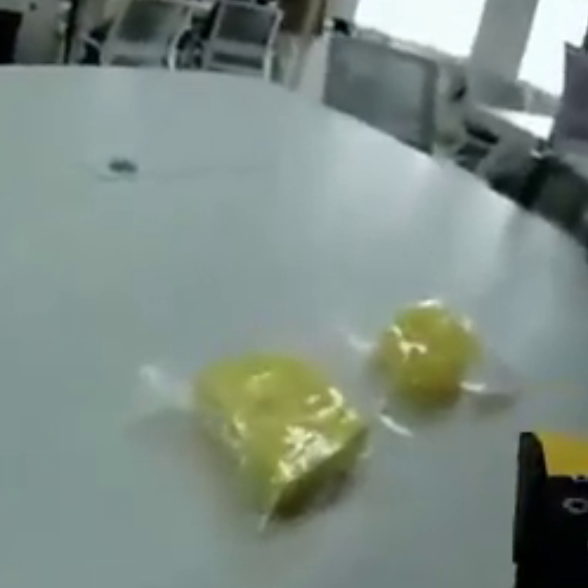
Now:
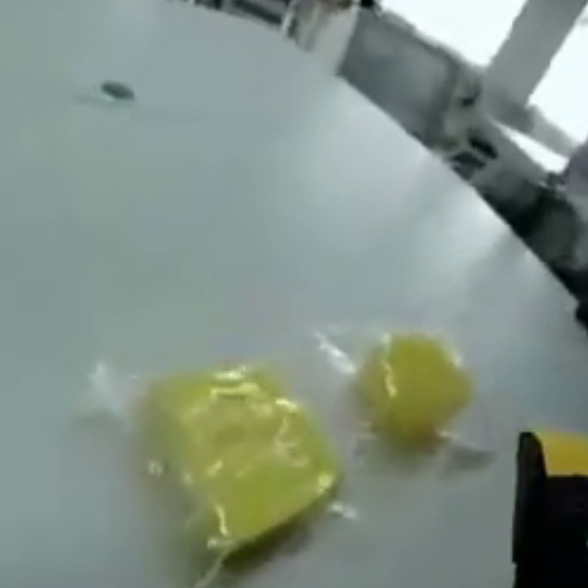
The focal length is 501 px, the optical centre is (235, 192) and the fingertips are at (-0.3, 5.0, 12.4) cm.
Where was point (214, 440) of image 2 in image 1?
[250, 408]
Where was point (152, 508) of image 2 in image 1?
[207, 479]
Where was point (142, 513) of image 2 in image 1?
[199, 485]
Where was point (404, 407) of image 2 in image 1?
[424, 369]
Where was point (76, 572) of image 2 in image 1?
[149, 537]
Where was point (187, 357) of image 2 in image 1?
[222, 361]
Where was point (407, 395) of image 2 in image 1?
[425, 359]
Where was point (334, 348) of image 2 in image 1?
[352, 333]
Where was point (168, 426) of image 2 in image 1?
[210, 404]
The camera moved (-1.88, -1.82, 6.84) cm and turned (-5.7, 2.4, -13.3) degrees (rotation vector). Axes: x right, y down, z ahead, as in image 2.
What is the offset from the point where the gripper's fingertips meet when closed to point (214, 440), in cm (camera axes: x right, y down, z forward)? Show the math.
In image 1: (250, 408)
Lens distortion: noticeable, but triangulation still works here
Corrected for the turn = (250, 408) rotated by (5.7, -2.4, 13.3) degrees = (186, 347)
Parallax in y = 347 - 440 = -93 px
Pixels from centre = 347 - 192 = 155 px
Depth = (focal length * move down - pixels from centre * move ahead) / parallax = (501 * (-1.82) - 155 * 6.84) / (-93) = (-911.82 - 1060.2) / (-93) = -1972.02 / (-93) = 21.2 cm
Right of the camera ≈ -1.0 cm
Down from the camera ≈ 11.5 cm
From the fingertips = (right, down, depth) - fingertips = (-1.0, 11.5, 21.2) - (-0.3, 5.0, 12.4) = (-0.7, 6.5, 8.8) cm
Would the fingertips close on that exact spot? no
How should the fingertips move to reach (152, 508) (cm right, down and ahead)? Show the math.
In image 1: (207, 479)
Lens distortion: too large to triangulate
Depth ≈ 20.0 cm
Right of the camera ≈ -3.9 cm
Down from the camera ≈ 14.9 cm
From the fingertips = (right, down, depth) - fingertips = (-3.9, 14.9, 20.0) - (-0.3, 5.0, 12.4) = (-3.6, 9.9, 7.6) cm
Would the fingertips close on that exact spot? no
